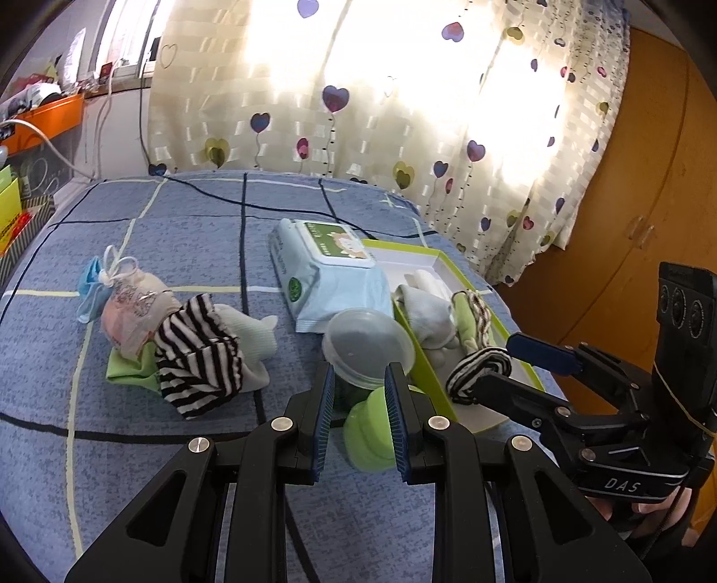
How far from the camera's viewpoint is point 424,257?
17.26 inches

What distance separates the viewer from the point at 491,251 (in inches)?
36.15

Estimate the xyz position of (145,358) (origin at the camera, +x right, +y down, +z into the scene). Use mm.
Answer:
(-146, 40, 148)

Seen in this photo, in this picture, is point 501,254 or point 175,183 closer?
point 175,183

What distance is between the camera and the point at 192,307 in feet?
0.553

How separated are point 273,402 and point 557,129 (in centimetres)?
105.7

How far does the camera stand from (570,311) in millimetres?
808

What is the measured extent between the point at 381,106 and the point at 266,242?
0.417 metres

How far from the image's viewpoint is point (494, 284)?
3.391 feet

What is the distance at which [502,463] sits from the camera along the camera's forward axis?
6.1 cm

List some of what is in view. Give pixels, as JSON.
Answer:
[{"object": "blue face mask", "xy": [88, 287]}, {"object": "black-and-white striped roll", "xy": [480, 370]}]

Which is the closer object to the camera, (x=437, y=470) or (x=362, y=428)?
(x=437, y=470)

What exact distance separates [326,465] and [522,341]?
168 millimetres

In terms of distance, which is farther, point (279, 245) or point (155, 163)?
point (155, 163)

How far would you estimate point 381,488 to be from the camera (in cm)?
17.4

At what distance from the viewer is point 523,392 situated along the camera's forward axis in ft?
0.361

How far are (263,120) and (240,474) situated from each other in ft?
1.963

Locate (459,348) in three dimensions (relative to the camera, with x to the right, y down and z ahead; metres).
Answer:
(0.123, 0.056, 0.308)
